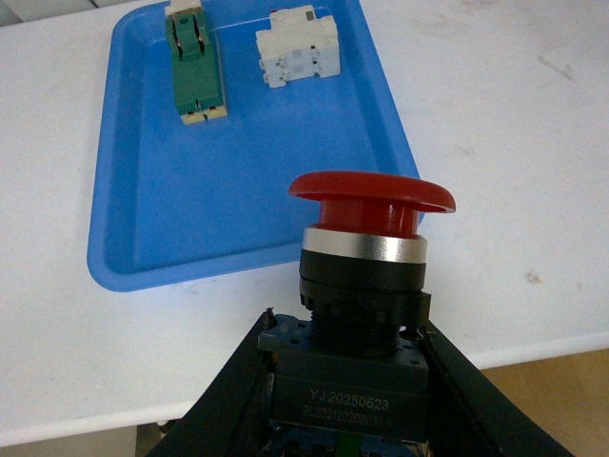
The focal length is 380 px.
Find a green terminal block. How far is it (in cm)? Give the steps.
Location: (195, 66)
Endpoints: (172, 64), (217, 57)
Apparent span = sqrt((217 - 172)^2 + (64 - 57)^2) = 46 px
True span: about 4.4 cm
Distance = focal length * true span / apparent span = 380 * 4.4 / 46 = 36.3 cm
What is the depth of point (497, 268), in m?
0.28
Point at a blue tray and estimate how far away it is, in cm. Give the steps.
Location: (193, 204)
Endpoints: (98, 155), (392, 101)
Apparent span = sqrt((392 - 98)^2 + (155 - 101)^2) = 299 px
True span: about 25.7 cm
Distance = focal length * true span / apparent span = 380 * 25.7 / 299 = 32.7 cm
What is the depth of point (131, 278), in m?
0.28
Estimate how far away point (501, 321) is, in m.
0.27
